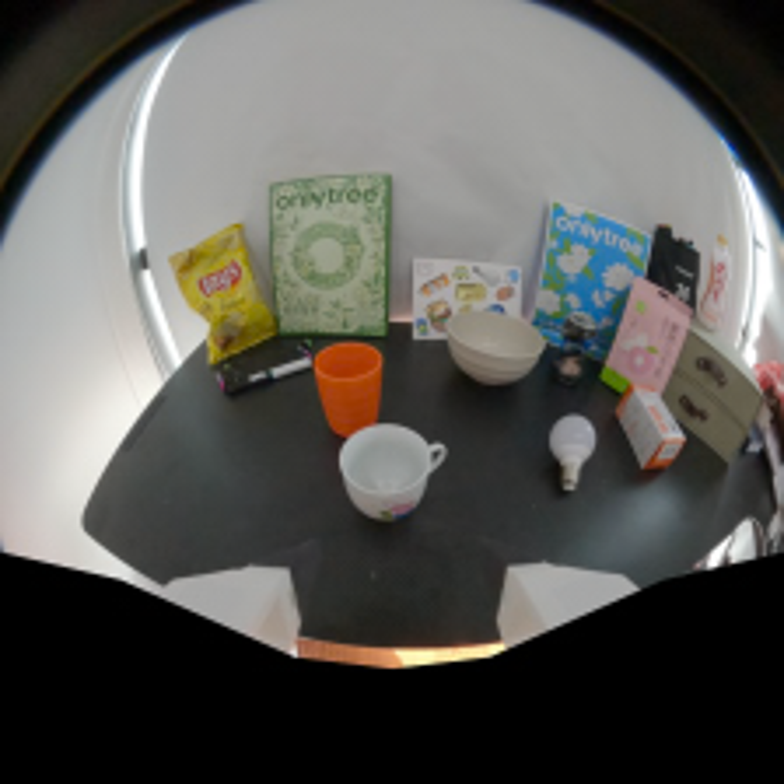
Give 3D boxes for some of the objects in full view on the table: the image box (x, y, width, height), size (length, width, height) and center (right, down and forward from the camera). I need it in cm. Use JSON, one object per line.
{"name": "white teacup", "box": [340, 424, 108, 98], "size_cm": [12.1, 7.8, 6.7], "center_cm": [1.7, 7.6, 27.4]}

